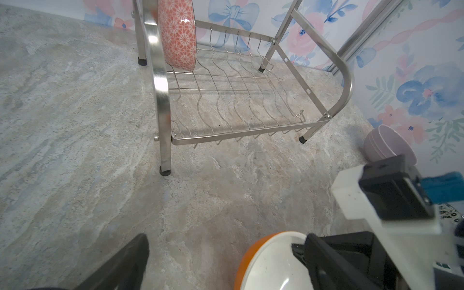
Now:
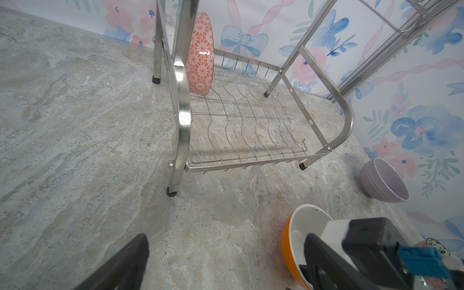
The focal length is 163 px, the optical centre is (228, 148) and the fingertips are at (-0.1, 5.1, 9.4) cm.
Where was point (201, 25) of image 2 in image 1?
out of view
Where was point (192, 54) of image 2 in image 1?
[172, 20]
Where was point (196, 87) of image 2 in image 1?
[181, 60]
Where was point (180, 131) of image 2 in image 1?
[157, 99]
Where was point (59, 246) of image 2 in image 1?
[52, 229]
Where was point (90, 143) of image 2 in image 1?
[76, 128]
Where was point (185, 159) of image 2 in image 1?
[169, 130]
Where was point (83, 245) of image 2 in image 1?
[76, 227]
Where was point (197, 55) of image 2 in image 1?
[176, 21]
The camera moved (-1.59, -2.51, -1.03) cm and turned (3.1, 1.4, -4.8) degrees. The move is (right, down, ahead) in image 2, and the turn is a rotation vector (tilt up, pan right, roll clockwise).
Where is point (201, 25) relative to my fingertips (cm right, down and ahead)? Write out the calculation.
Same point in image 1: out of view, so can't triangulate
Depth ~ 22.5 cm
Right of the camera ~ -3.7 cm
Down from the camera ~ -15.9 cm
Offset = (right, down, depth) - fingertips = (-3.7, -15.9, 22.5) - (-0.1, 5.1, 9.4) = (-3.6, -21.0, 13.1) cm
Between the fingers? no
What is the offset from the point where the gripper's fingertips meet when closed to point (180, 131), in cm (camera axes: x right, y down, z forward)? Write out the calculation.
Same point in image 1: (157, 99)
Lens distortion: small
Without the rotation = (157, 99) rotated by (-3.1, -1.4, 4.8) degrees = (157, 102)
Shift in y = 102 - 131 = -29 px
Pixels from centre = 102 - 148 = -46 px
Depth = (focal length * move down - pixels from centre * move ahead) / shift = (163 * (-2.51) - (-46) * (-1.03)) / (-29) = (-409.13 - 47.38) / (-29) = -456.51 / (-29) = 15.7 cm
Right of the camera = (x - centre x) * depth / focal length = (180 - 228) * 15.7 / 163 = -4.6 cm
Down from the camera = (y - centre y) * depth / focal length = (131 - 148) * 15.7 / 163 = -1.6 cm
Offset = (right, down, depth) - fingertips = (-4.6, -1.6, 15.7) - (-0.1, 5.1, 9.4) = (-4.5, -6.7, 6.3) cm
Between the fingers? no
